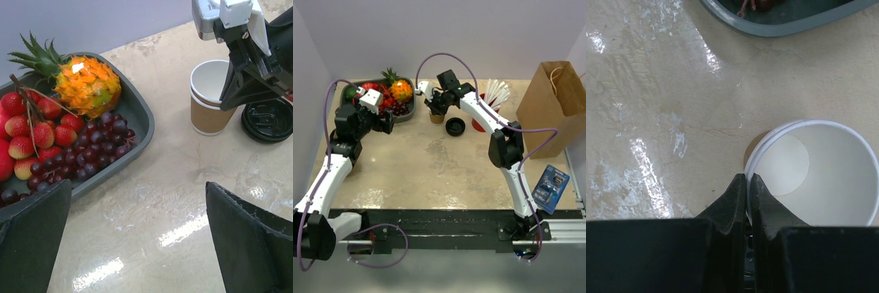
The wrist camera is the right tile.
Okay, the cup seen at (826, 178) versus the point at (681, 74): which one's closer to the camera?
cup seen at (826, 178)

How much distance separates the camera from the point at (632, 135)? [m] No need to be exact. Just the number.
0.24

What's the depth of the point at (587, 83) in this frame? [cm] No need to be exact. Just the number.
23

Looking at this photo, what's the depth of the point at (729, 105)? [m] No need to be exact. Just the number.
0.24

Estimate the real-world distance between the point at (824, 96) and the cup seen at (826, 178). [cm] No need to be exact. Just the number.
9

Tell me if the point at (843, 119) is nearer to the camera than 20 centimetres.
no

